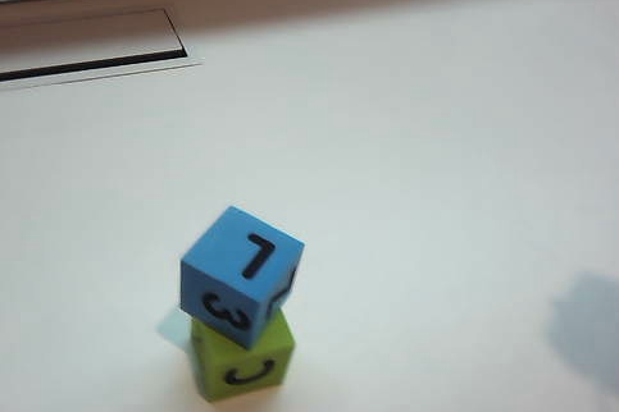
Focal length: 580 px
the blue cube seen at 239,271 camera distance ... 30.6 centimetres.
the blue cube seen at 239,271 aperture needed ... 6.2 centimetres.
